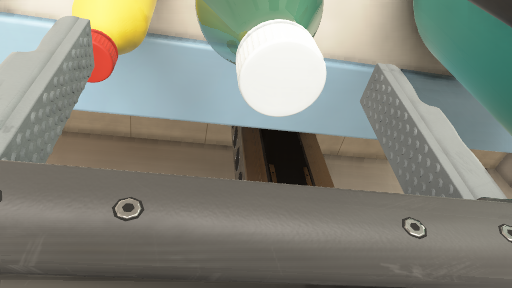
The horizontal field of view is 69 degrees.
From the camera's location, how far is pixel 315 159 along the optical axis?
0.92m

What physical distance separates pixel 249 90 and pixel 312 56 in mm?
25

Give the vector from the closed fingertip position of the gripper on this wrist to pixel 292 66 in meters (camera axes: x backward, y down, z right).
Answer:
(0.020, 0.005, 0.019)

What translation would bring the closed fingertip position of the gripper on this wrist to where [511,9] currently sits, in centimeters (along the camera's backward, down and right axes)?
(0.0, -2.2, 11.0)

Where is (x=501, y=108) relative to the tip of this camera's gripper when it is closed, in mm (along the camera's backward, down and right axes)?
(-91, 9, 165)

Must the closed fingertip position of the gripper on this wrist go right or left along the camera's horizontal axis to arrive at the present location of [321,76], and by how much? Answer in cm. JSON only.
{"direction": "right", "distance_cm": 3.0}

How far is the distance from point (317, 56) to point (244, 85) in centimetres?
2.7

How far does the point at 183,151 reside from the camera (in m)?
1.51

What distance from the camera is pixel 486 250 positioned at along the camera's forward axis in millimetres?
67

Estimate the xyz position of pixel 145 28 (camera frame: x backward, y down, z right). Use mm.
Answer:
(-228, -71, -68)

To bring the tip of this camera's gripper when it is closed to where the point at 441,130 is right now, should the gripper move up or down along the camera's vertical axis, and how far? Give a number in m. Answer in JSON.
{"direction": "down", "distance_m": 0.028}

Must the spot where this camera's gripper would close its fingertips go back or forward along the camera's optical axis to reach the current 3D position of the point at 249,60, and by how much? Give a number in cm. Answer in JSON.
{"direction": "back", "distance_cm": 2.3}

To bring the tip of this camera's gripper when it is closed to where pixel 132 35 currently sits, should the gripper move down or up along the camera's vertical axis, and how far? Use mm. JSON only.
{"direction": "up", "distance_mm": 31}

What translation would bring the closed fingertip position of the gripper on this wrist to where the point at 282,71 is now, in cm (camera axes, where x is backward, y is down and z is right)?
(2.0, 0.7, 1.6)

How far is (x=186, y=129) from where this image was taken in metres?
1.52

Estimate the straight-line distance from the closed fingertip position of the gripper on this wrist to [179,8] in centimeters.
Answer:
20.8

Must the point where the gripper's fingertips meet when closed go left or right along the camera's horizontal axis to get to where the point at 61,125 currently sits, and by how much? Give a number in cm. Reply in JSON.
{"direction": "left", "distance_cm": 5.3}

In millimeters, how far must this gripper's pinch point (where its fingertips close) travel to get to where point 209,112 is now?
243

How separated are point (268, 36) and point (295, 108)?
0.03 meters

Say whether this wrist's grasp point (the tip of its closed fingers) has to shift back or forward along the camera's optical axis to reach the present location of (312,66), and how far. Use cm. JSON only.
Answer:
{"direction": "back", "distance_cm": 2.0}
